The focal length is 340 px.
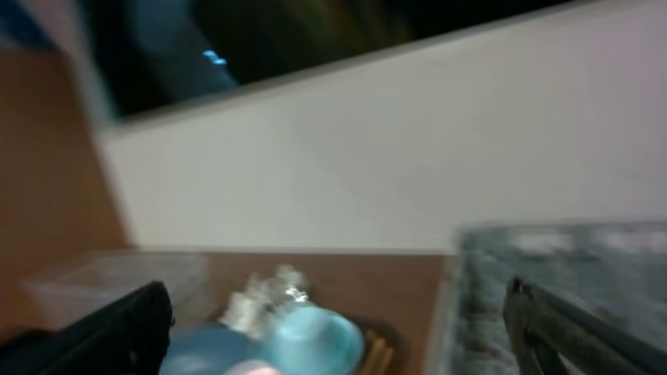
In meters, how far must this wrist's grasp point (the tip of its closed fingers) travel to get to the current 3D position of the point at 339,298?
0.477

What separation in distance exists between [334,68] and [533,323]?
62.2cm

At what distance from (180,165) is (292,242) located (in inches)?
14.12

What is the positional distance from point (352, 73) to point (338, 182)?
0.697 ft

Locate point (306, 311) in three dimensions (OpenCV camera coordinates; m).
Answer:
(-0.026, 0.138, 0.369)

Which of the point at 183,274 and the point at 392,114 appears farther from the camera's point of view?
the point at 392,114

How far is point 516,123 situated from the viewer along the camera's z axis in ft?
1.720

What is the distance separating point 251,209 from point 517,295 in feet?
2.477

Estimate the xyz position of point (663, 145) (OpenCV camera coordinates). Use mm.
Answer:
(452, -55, 456)

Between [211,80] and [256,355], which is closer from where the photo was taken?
[256,355]

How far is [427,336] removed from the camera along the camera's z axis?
1.388ft

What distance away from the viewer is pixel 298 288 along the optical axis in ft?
1.779

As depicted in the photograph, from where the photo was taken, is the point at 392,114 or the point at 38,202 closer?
the point at 392,114

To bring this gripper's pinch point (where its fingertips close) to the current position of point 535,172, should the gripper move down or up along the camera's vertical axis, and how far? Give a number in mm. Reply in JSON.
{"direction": "up", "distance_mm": 56}

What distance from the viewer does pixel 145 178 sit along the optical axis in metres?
0.941

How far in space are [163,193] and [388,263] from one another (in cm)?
64.9

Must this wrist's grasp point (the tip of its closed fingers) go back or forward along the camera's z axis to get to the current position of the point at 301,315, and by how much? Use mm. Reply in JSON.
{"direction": "forward", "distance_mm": 272}

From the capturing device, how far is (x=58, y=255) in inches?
34.67

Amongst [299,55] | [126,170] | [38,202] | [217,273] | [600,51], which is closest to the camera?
[600,51]

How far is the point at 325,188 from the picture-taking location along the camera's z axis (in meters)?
0.701

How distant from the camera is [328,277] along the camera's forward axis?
24.62 inches

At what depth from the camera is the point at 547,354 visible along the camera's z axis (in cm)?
7.6

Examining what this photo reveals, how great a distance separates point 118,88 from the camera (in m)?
0.932

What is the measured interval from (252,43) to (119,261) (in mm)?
533

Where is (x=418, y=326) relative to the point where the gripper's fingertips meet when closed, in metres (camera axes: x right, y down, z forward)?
(0.117, 0.151, 0.351)

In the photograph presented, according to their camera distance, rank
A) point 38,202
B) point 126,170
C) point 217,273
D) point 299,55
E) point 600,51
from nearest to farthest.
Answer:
1. point 600,51
2. point 299,55
3. point 217,273
4. point 38,202
5. point 126,170

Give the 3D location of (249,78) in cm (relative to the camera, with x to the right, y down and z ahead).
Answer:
(-17.7, -23.6, 74.2)
